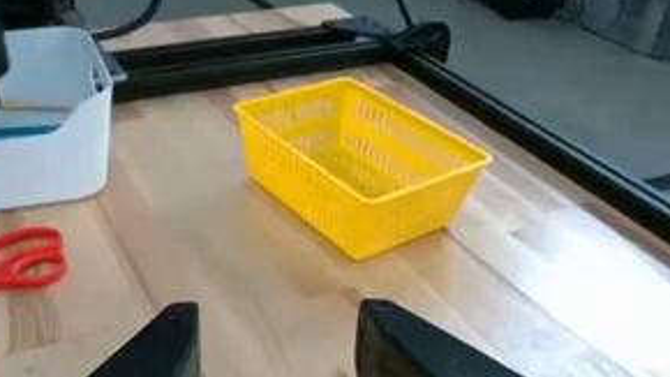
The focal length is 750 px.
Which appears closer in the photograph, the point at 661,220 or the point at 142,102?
the point at 661,220

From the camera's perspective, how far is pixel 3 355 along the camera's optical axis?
0.385m

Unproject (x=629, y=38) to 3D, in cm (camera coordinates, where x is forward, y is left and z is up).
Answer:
(345.0, -123.6, 63.8)

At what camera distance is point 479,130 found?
0.678 m

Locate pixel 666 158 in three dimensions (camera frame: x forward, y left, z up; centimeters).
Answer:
(253.6, -102.3, 9.1)

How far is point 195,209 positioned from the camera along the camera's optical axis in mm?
527

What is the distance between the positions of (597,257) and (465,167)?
0.115 m

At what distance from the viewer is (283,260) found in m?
0.489

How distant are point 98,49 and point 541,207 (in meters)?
0.348

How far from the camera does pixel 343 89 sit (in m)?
0.602

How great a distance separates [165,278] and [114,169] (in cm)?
14.1

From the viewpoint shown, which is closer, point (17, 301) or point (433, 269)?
point (17, 301)

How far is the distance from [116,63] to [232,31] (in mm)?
179

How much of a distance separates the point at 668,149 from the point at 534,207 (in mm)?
2207

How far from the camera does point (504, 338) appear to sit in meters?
0.451

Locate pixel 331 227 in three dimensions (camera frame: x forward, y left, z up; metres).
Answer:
(0.502, 0.004, -0.026)

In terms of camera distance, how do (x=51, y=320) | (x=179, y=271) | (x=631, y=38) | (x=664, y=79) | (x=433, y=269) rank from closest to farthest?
(x=51, y=320), (x=179, y=271), (x=433, y=269), (x=664, y=79), (x=631, y=38)

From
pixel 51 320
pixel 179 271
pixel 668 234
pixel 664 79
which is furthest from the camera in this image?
pixel 664 79

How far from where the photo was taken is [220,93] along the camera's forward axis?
695 millimetres

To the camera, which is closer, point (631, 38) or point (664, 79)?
point (664, 79)

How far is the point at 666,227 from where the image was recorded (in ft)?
1.835

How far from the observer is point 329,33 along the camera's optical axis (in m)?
0.798

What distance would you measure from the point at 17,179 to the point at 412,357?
0.454 metres
